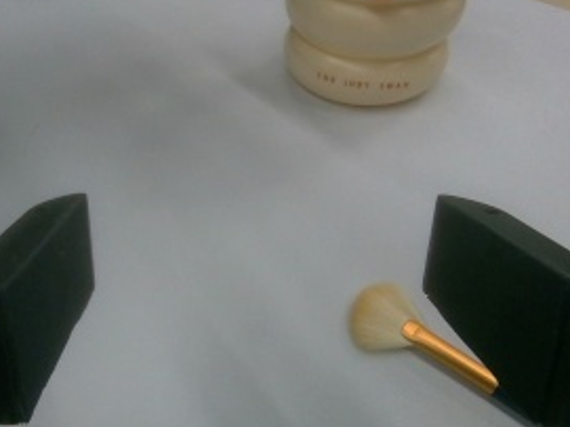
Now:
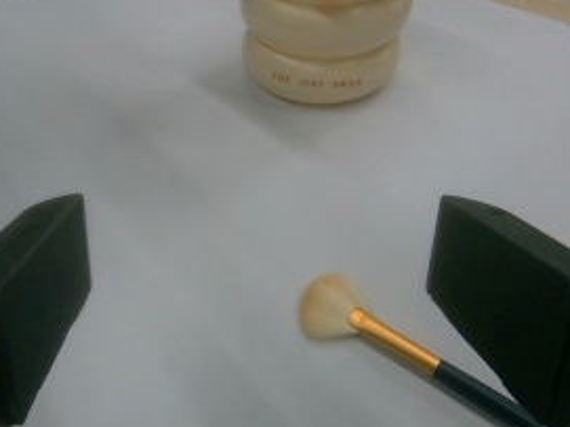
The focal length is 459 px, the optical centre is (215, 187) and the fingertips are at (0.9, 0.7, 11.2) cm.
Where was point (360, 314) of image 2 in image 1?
[414, 326]
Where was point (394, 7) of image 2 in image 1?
[446, 8]
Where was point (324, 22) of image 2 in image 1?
[375, 21]
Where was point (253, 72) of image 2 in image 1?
[296, 71]
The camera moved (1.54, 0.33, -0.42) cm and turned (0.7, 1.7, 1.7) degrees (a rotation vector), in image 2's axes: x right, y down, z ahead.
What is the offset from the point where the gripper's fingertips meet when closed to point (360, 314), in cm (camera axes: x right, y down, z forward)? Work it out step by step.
Match in image 1: (414, 326)
Lens distortion: small
Corrected for the turn = (414, 326) rotated by (-0.7, -1.7, -1.7) degrees = (403, 325)
Shift in x = 403 - 360 = 43 px
Pixels from centre = 403 - 215 = 188 px
Depth = (focal length * move right - pixels from centre * move ahead) / shift = (459 * 1.54 - 188 * (-0.42)) / 43 = (706.86 - (-78.96)) / 43 = 785.82 / 43 = 18.3 cm
Right of the camera = (x - centre x) * depth / focal length = (360 - 215) * 18.3 / 459 = 5.8 cm
Down from the camera = (y - centre y) * depth / focal length = (314 - 187) * 18.3 / 459 = 5.1 cm
Offset = (right, down, depth) - fingertips = (5.8, 5.1, 18.3) - (0.9, 0.7, 11.2) = (4.9, 4.4, 7.1) cm
Would the fingertips close on that exact spot? no
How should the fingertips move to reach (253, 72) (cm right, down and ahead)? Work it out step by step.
Match in image 1: (296, 71)
Lens distortion: small
Corrected for the turn = (296, 71) rotated by (-0.7, -1.7, -1.7) degrees = (278, 75)
Shift in x = 278 - 253 = 25 px
Pixels from centre = 278 - 215 = 63 px
Depth = (focal length * move right - pixels from centre * move ahead) / shift = (459 * 1.54 - 63 * (-0.42)) / 25 = (706.86 - (-26.46)) / 25 = 733.32 / 25 = 29.3 cm
Right of the camera = (x - centre x) * depth / focal length = (253 - 215) * 29.3 / 459 = 2.4 cm
Down from the camera = (y - centre y) * depth / focal length = (72 - 187) * 29.3 / 459 = -7.3 cm
Offset = (right, down, depth) - fingertips = (2.4, -7.3, 29.3) - (0.9, 0.7, 11.2) = (1.5, -8.0, 18.1) cm
Would the fingertips close on that exact spot? no
